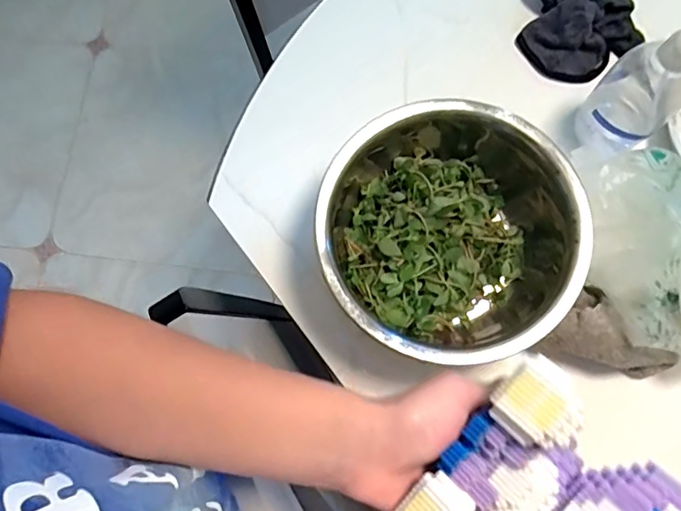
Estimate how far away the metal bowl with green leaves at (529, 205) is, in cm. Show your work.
Edge pixels: (315, 233), (594, 233)
Actual size ≈ 28.6 cm
Size in the image = 594 − 315 = 279 px
Focal length ≈ 530 px
Depth = focal length × actual size / size in the image = 530 × 28.6 / 279 = 54.3 cm
